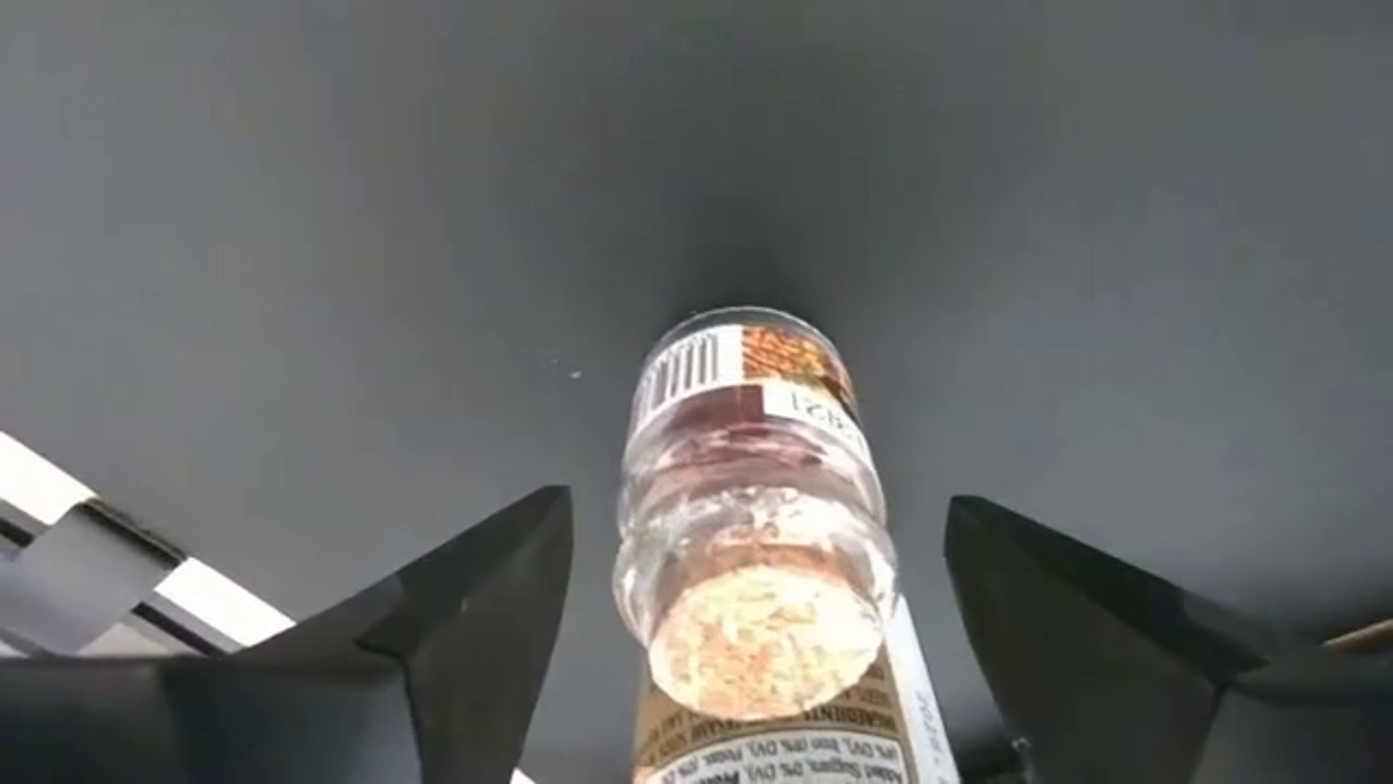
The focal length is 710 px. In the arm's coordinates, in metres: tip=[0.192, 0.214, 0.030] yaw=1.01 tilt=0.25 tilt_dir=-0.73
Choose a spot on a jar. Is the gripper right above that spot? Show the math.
Jar: at (756, 552)
Spot straight below the gripper: (767, 514)
Gap right in the picture ≈ -0.003 m
Gap up in the picture ≈ 0.014 m (as if seen from straight overhead; perspective puts the point's pixel below the landing spot)
Picture right, in the arm's axes = (cos(yaw), sin(yaw)) = (cos(1.01), sin(1.01)) = (0.532, 0.847)
Picture up, in the arm's axes = (-sin(yaw), cos(yaw)) = (-0.847, 0.532)
Move = gap right × picture right + gap up × picture up = -0.003 × (0.532, 0.847) + 0.014 × (-0.847, 0.532) = (-0.013, 0.005) m
Goal = tip + move = (0.192, 0.214) + (-0.013, 0.005) = (0.179, 0.219) m
Distance to move = √((-0.013)² + 0.005²) = 0.014 m
Lined up (within 0.02 m)? 0.014 < 0.02, so yes
